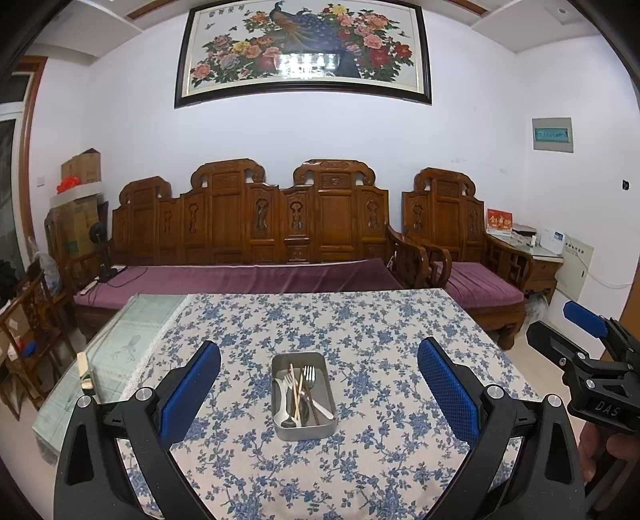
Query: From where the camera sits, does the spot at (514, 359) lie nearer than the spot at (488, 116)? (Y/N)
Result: Y
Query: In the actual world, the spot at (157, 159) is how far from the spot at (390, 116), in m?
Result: 1.67 meters
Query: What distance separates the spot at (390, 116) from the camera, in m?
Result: 1.36 meters
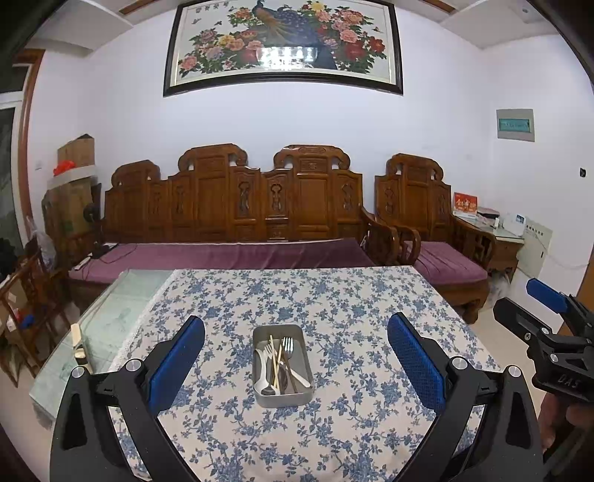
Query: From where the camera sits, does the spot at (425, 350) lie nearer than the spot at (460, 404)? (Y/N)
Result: N
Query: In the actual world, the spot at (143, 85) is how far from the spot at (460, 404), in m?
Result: 2.20 meters
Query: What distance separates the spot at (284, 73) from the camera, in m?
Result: 1.23 meters
